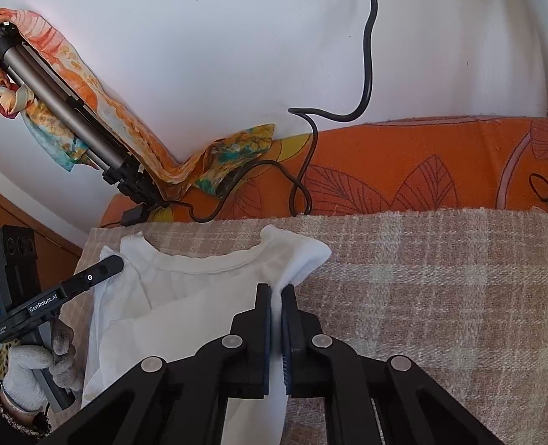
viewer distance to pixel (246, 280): 0.148 m
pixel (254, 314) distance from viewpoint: 0.096 m
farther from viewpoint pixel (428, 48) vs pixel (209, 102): pixel (209, 102)
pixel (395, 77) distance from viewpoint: 0.135 m
